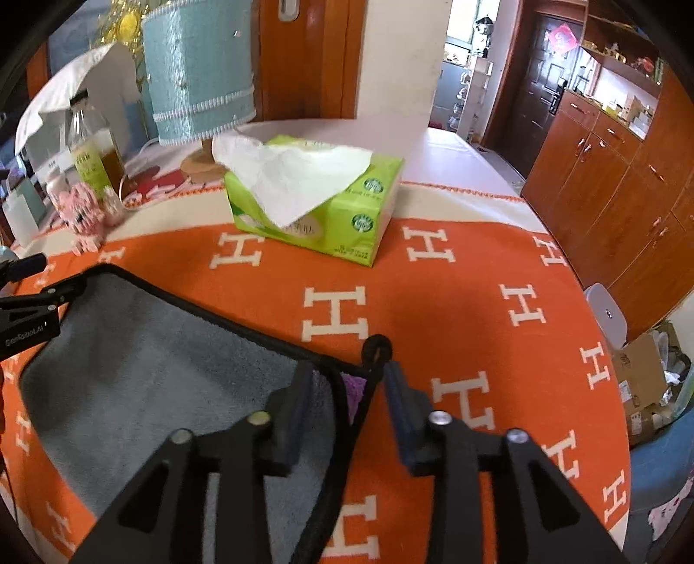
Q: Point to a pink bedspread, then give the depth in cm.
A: I can't find the pink bedspread in this picture.
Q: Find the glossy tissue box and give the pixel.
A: (321,208)
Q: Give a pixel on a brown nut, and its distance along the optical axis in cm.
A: There isn't a brown nut in this view.
